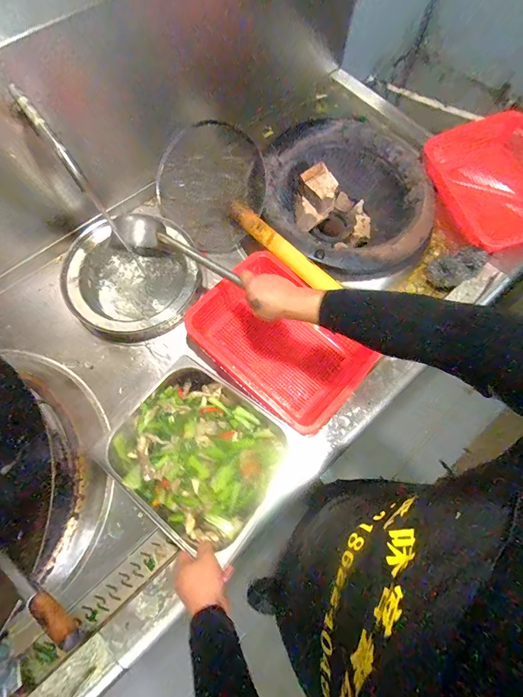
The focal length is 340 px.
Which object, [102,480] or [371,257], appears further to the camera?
[371,257]

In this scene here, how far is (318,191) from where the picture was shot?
0.875 meters

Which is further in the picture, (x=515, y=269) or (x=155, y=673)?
(x=155, y=673)

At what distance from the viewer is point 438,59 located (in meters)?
1.427

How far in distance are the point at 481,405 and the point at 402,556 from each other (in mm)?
950

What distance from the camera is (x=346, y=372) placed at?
2.483 feet

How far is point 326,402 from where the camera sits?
29.08 inches

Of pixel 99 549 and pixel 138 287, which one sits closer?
pixel 99 549

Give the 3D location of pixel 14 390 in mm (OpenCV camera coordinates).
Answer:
(-476, 80, 646)

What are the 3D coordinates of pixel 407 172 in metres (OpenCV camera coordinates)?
(0.372, -0.448, 0.853)

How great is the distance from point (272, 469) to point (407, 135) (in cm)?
106.9

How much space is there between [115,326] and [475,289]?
0.831 metres

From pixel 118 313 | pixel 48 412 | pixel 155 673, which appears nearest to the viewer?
pixel 48 412

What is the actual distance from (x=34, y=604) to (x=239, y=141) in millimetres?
929

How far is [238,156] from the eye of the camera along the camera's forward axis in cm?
83.7

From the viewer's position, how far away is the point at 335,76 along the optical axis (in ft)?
3.465

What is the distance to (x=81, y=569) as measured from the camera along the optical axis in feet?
2.051

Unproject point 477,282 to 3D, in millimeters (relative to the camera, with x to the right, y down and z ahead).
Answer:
(517, -158, 805)

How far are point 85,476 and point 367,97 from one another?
4.178 feet

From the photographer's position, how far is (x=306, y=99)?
112.1cm

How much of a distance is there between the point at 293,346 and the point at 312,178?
0.447 m

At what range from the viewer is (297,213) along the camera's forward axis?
91.3cm

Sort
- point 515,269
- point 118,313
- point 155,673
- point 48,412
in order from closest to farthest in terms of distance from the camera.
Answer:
1. point 48,412
2. point 118,313
3. point 515,269
4. point 155,673
